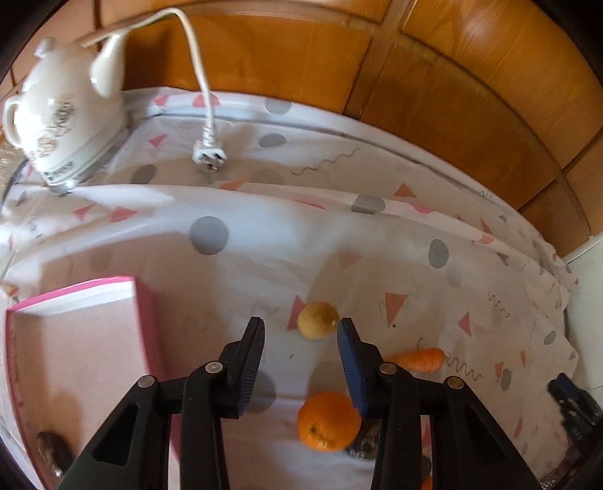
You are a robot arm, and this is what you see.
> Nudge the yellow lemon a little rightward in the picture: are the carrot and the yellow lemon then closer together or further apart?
closer together
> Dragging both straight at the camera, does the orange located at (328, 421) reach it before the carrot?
yes
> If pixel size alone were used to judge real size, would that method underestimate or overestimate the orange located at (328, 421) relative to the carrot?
overestimate
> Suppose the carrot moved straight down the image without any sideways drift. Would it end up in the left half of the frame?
no
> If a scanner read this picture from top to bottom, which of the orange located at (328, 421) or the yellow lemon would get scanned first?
the yellow lemon
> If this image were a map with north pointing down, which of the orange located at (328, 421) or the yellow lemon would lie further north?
the orange
